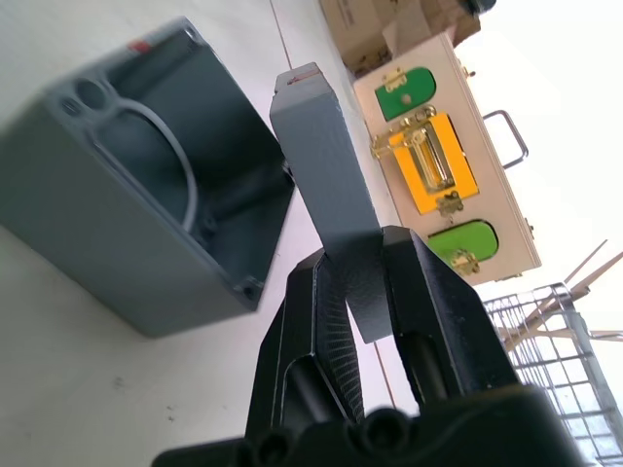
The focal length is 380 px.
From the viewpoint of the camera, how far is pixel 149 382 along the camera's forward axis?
0.360ft

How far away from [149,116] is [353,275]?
9.5 centimetres

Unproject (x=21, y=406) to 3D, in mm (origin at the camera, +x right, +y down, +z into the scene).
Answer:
(-61, 37, 79)

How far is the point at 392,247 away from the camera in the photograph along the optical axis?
3.14 inches

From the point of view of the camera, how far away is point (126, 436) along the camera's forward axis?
0.10 metres

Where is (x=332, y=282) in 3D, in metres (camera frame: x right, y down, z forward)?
(0.005, 0.012, 0.090)

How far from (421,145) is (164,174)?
351 mm

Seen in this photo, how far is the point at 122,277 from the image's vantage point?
0.324 feet

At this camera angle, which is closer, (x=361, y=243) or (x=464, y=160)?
(x=361, y=243)

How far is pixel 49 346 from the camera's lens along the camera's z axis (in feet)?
0.28

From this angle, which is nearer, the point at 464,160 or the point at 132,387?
the point at 132,387

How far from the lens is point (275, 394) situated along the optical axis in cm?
6.1

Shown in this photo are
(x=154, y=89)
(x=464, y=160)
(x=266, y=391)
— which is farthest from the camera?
(x=464, y=160)

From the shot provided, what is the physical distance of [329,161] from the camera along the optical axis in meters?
0.08

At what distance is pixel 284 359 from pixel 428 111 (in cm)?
42.7

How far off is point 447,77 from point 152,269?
1.434 feet

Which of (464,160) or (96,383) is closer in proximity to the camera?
(96,383)

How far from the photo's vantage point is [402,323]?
2.44 inches

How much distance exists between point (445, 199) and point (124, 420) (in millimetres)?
399

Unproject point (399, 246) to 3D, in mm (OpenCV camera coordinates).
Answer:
(18, 3, 79)

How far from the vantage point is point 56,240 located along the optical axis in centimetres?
9.2

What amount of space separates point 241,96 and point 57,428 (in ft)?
0.37

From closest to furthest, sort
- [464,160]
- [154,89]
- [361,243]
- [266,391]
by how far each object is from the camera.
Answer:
1. [266,391]
2. [361,243]
3. [154,89]
4. [464,160]
